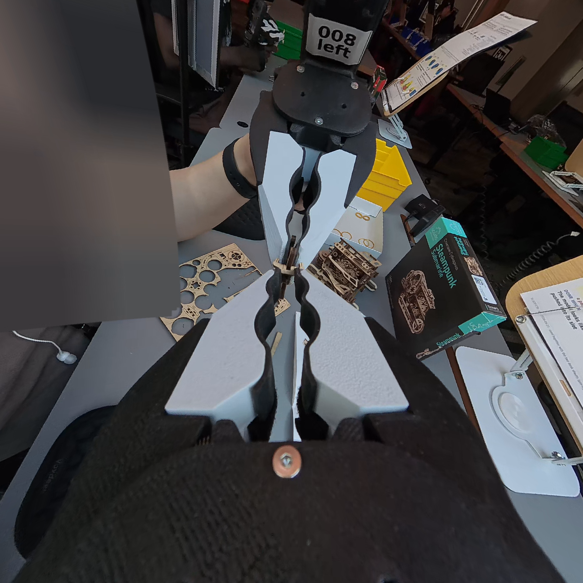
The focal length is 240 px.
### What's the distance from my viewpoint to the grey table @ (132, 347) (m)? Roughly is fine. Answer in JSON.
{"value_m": 0.32}

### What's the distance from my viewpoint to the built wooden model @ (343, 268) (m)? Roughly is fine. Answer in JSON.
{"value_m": 0.44}

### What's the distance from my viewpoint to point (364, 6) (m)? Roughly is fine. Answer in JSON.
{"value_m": 0.13}

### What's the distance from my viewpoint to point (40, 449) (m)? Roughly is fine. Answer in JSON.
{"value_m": 0.25}

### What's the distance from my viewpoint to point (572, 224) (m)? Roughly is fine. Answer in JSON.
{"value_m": 1.39}

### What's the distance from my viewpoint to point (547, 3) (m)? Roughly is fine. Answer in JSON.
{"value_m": 4.66}

